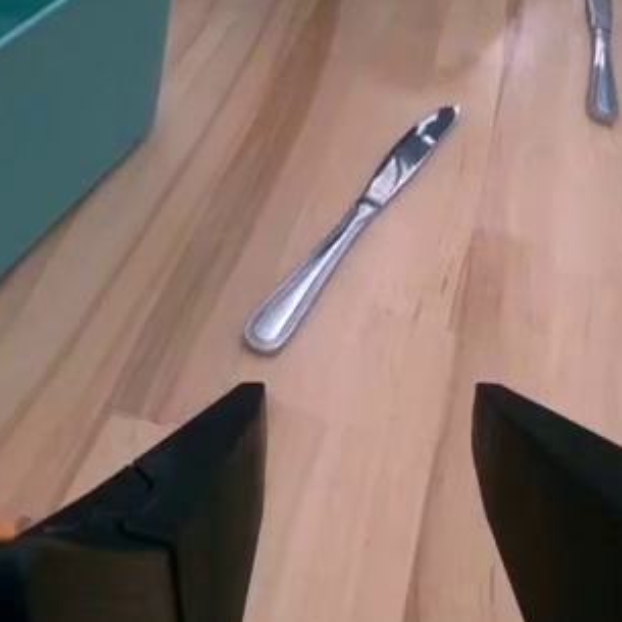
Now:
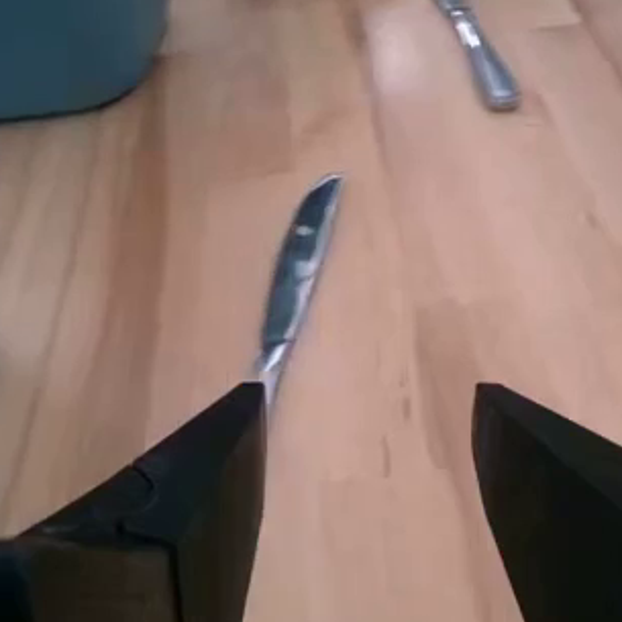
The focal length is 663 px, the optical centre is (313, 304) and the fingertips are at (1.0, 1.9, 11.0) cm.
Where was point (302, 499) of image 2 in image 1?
[354, 307]
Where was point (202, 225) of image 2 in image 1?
[343, 100]
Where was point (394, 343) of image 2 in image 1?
[453, 240]
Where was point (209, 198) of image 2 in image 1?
[353, 83]
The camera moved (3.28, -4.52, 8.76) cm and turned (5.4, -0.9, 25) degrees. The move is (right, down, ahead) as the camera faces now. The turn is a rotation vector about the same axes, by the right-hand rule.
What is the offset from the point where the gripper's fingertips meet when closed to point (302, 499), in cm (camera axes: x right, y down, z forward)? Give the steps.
Match in image 1: (354, 307)
Lens distortion: small
Corrected for the turn = (354, 307) rotated by (-5.4, 0.9, -25) degrees = (375, 348)
Disparity in y = 348 − 499 = -151 px
Pixels from centre = 348 − 304 = 44 px
Depth = (focal length × move down − pixels from centre × move ahead) ÷ disparity = (663 × (-4.52) − 44 × 8.76) ÷ (-151) = (-2996.76 − 385.44) ÷ (-151) = -3382.2 ÷ (-151) = 22.4 cm
Right of the camera = (x − centre x) × depth ÷ focal length = (302 − 313) × 22.4 ÷ 663 = -0.4 cm
Down from the camera = (y − centre y) × depth ÷ focal length = (499 − 304) × 22.4 ÷ 663 = 6.6 cm
From the fingertips = (right, down, depth) − fingertips = (-0.4, 6.6, 22.4) − (1.0, 1.9, 11.0) = (-1.4, 4.7, 11.4) cm
Between the fingers? no
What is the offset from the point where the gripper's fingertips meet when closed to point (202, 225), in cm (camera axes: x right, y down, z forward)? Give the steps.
Match in image 1: (343, 100)
Lens distortion: small
Corrected for the turn = (343, 100) rotated by (-5.4, 0.9, -25) degrees = (279, 169)
Disparity in x = 279 − 202 = 77 px
Pixels from centre = 279 − 313 = -34 px
Depth = (focal length × move right − pixels from centre × move ahead) ÷ disparity = (663 × 3.28 − (-34) × 8.76) ÷ 77 = (2174.64 − (-297.84)) ÷ 77 = 2472.48 ÷ 77 = 32.1 cm
Right of the camera = (x − centre x) × depth ÷ focal length = (202 − 313) × 32.1 ÷ 663 = -5.4 cm
Down from the camera = (y − centre y) × depth ÷ focal length = (225 − 304) × 32.1 ÷ 663 = -3.8 cm
From the fingertips = (right, down, depth) − fingertips = (-5.4, -3.8, 32.1) − (1.0, 1.9, 11.0) = (-6.4, -5.7, 21.1) cm
Between the fingers? no
